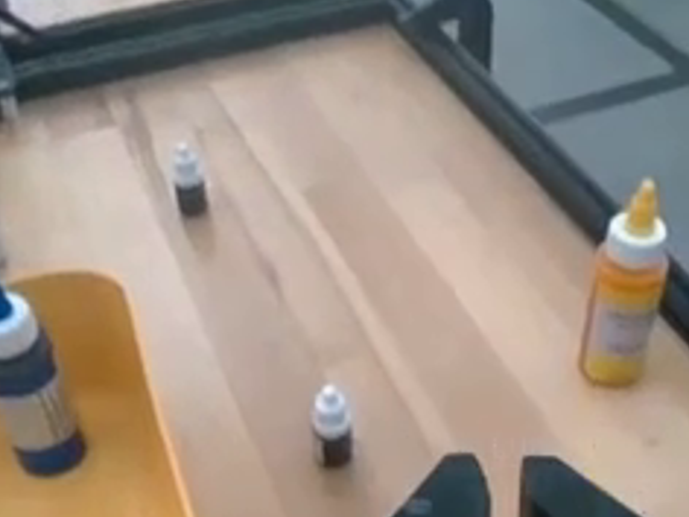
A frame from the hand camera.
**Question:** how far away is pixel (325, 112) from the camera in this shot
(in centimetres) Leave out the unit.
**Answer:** 72.2

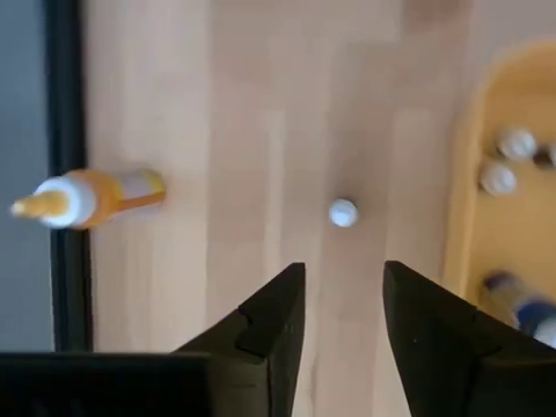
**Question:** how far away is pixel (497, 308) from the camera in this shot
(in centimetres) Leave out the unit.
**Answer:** 24.8

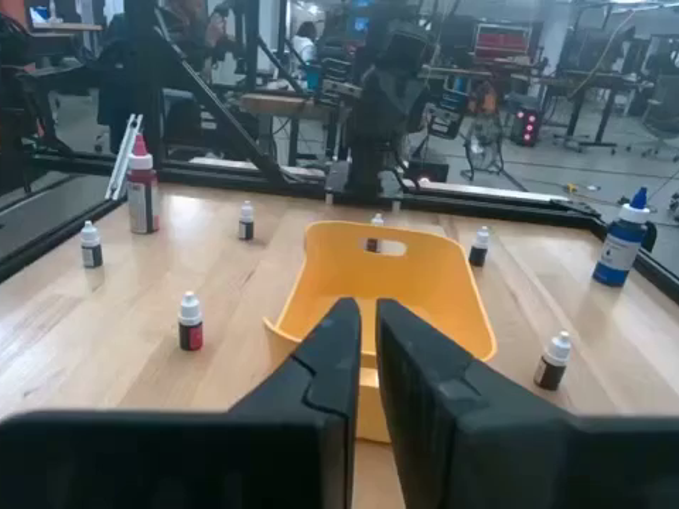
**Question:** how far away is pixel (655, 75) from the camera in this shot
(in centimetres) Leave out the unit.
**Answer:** 427.5

